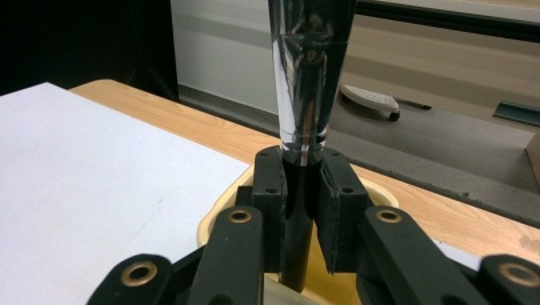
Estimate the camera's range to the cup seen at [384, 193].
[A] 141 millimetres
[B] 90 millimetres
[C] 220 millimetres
A
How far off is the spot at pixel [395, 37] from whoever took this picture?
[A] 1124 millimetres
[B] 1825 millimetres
A
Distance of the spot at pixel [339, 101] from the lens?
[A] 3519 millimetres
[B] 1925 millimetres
B
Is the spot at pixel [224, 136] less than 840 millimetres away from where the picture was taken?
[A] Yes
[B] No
A
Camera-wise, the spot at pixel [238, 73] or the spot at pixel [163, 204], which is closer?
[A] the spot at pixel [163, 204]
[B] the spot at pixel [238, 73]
A
